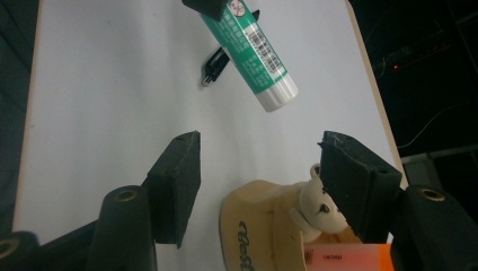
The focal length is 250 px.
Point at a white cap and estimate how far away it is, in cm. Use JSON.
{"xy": [281, 93], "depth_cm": 14.3}
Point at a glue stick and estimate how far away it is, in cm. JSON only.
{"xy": [238, 33], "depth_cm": 13.4}
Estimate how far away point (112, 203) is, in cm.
6.0
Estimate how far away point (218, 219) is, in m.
0.19
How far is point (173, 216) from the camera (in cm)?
6.6
